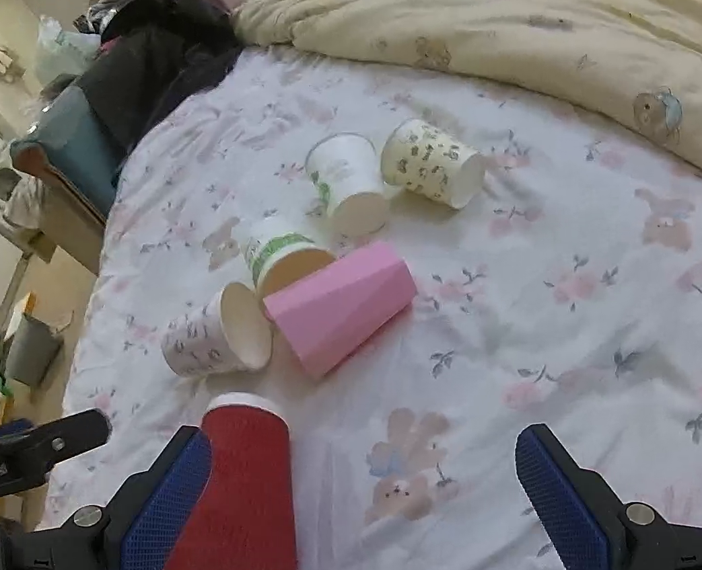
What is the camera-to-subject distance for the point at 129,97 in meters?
0.700

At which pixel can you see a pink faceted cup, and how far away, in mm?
(339, 306), 269 mm

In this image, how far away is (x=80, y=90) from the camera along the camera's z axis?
1.893 feet

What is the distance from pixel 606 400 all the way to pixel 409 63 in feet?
1.569

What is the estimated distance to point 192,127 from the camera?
643 millimetres

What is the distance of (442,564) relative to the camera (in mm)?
186

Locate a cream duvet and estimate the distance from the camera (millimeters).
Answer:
[649, 17], 320 millimeters

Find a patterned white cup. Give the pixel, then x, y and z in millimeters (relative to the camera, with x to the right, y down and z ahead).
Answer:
(215, 340), at (-97, 38, 282)

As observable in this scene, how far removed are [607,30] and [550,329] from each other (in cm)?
35.2

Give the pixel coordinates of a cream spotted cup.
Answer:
[433, 162]

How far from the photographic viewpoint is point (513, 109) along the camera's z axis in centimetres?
37.8

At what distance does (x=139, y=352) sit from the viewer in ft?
1.269

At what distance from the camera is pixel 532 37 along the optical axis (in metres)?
0.350

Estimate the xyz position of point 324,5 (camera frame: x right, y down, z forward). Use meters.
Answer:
(-0.051, -0.497, 0.612)

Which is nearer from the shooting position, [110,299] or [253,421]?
[253,421]

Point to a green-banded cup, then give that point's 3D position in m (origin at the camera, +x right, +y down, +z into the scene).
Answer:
(282, 256), at (-0.049, -0.020, 0.291)

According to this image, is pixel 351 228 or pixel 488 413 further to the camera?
pixel 351 228

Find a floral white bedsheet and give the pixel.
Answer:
[615,340]

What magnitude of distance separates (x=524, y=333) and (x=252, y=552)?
0.703ft

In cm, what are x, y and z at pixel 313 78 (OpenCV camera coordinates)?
(-6.1, -32.8, 59.8)

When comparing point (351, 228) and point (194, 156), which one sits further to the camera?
point (194, 156)

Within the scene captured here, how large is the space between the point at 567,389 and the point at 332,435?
6.18 inches

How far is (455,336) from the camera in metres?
0.278
